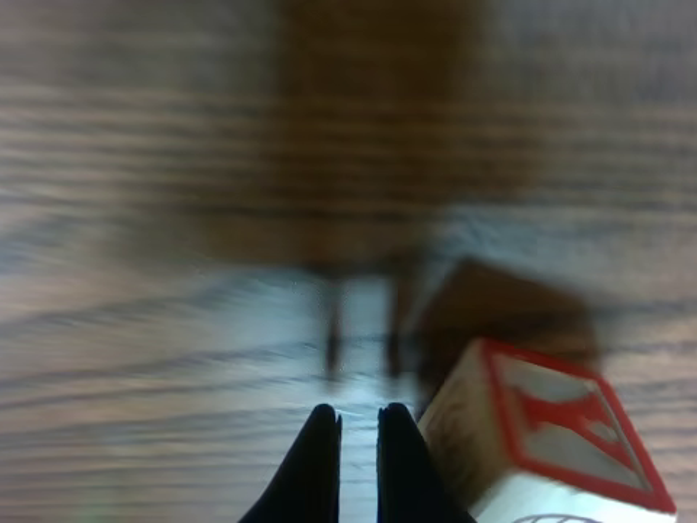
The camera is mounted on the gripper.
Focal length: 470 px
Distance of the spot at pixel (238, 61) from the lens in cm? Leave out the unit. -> 7.0
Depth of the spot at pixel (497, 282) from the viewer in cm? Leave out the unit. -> 8.6
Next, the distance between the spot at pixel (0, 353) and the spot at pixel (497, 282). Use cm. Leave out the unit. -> 10.9
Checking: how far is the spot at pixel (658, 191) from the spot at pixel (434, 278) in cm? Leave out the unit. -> 3.9
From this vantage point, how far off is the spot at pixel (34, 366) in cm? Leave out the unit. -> 10.8
